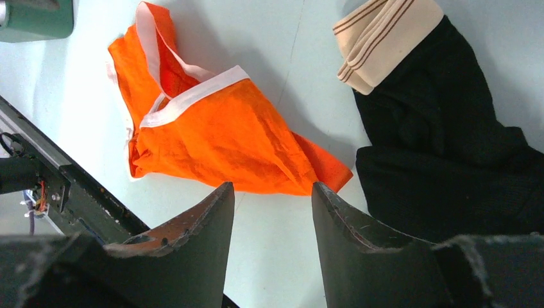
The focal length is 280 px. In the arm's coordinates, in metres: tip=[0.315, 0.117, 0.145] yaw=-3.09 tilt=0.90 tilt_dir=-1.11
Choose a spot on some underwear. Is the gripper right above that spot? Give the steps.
Underwear: pixel (210, 136)
Going straight down, the gripper lands at: (331, 163)
Gap right in the image ≈ -0.123 m
Gap up in the image ≈ 0.024 m
Image right, in the arm's axes = (cos(yaw), sin(yaw)) = (cos(-3.09), sin(-3.09)) = (-0.999, -0.052)
Image up, in the arm's axes = (-sin(yaw), cos(yaw)) = (0.052, -0.999)
Move = gap right × image right + gap up × image up = -0.123 × (-0.999, -0.052) + 0.024 × (0.052, -0.999) = (0.124, -0.018) m
Target = tip + move = (0.315, 0.117) + (0.124, -0.018) = (0.439, 0.099) m
Distance to move = √(0.124² + (-0.018)²) = 0.125 m
Lined up (within 0.02 m)? 0.125 ≥ 0.02, so no
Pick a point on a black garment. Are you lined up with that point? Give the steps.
Black garment: pixel (450, 168)
Going straight down, the gripper lands at: (331, 163)
Gap right in the image ≈ 0.092 m
Gap up in the image ≈ 0.004 m
Image right, in the arm's axes = (cos(yaw), sin(yaw)) = (cos(-3.09), sin(-3.09)) = (-0.999, -0.052)
Image up, in the arm's axes = (-sin(yaw), cos(yaw)) = (0.052, -0.999)
Move = gap right × image right + gap up × image up = 0.092 × (-0.999, -0.052) + 0.004 × (0.052, -0.999) = (-0.092, -0.009) m
Target = tip + move = (0.315, 0.117) + (-0.092, -0.009) = (0.223, 0.108) m
Distance to move = √((-0.092)² + (-0.009)²) = 0.092 m
Lined up (within 0.02 m)? 0.092 ≥ 0.02, so no
